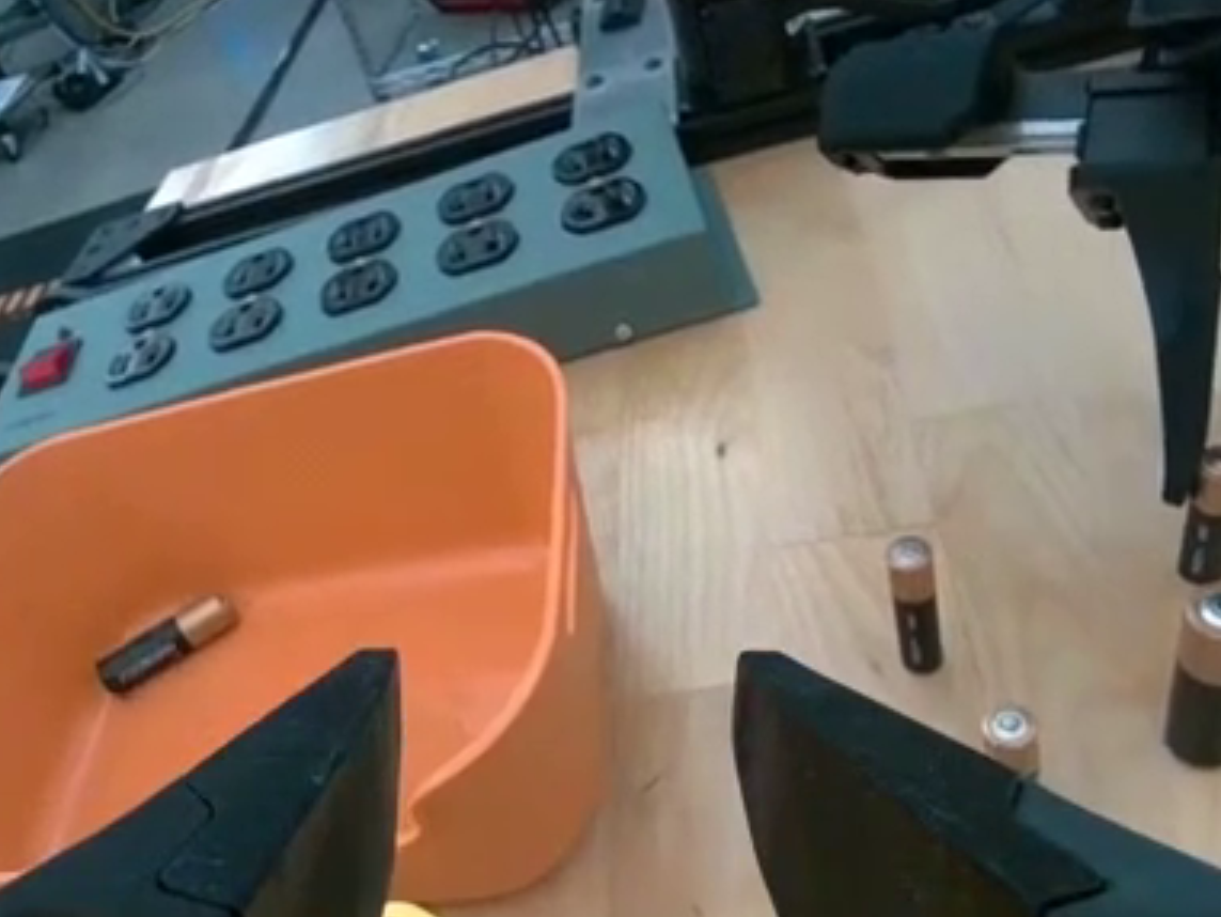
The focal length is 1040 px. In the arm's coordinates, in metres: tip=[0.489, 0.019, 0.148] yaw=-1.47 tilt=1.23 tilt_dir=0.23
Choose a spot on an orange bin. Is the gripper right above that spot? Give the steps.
Orange bin: at (350, 498)
Spot straight below the gripper: below the image
Offset right in the image ≈ -0.097 m
Offset up in the image ≈ 0.186 m
Image right, in the arm's axes = (cos(yaw), sin(yaw)) = (cos(-1.47), sin(-1.47)) = (0.101, -0.995)
Image up, in the arm's axes = (-sin(yaw), cos(yaw)) = (0.995, 0.101)
Move = offset right × image right + offset up × image up = -0.097 × (0.101, -0.995) + 0.186 × (0.995, 0.101) = (0.175, 0.115) m
New position = tip + move = (0.489, 0.019) + (0.175, 0.115) = (0.664, 0.134) m
Length of the move = √(0.175² + 0.115²) = 0.209 m
Lined up (within 0.02 m)? 0.209 ≥ 0.02, so no
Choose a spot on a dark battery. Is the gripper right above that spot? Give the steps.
Dark battery: at (203, 620)
Spot straight below the gripper: below the image
Offset right in the image ≈ -0.161 m
Offset up in the image ≈ 0.173 m
Image right, in the arm's axes = (cos(yaw), sin(yaw)) = (cos(-1.47), sin(-1.47)) = (0.101, -0.995)
Image up, in the arm's axes = (-sin(yaw), cos(yaw)) = (0.995, 0.101)
Move = offset right × image right + offset up × image up = -0.161 × (0.101, -0.995) + 0.173 × (0.995, 0.101) = (0.156, 0.178) m
New position = tip + move = (0.489, 0.019) + (0.156, 0.178) = (0.645, 0.197) m
Length of the move = √(0.156² + 0.178²) = 0.237 m
Lined up (within 0.02 m)? 0.237 ≥ 0.02, so no
